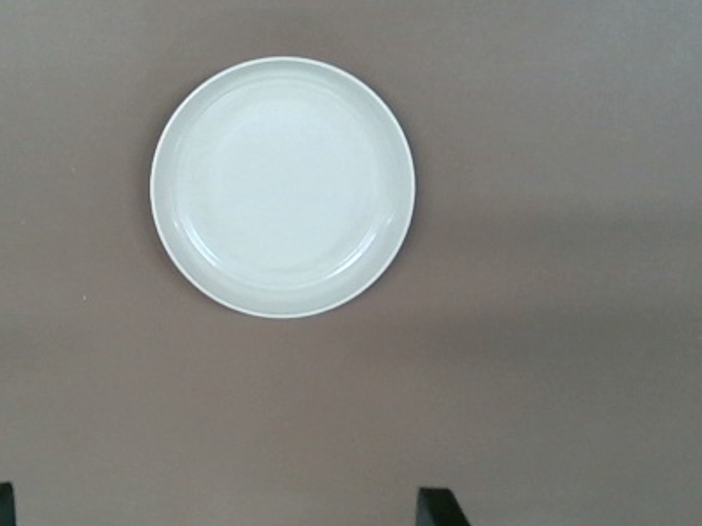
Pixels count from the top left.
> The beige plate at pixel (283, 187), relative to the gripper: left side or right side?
Right.
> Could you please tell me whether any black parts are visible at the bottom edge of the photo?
Yes, black parts are visible at the bottom edge.
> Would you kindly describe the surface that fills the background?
A plain, brownish-grey surface
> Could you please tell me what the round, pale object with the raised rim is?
A plate
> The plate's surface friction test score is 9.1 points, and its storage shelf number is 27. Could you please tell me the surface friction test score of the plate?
The plate's surface friction test score is 9.1 points.
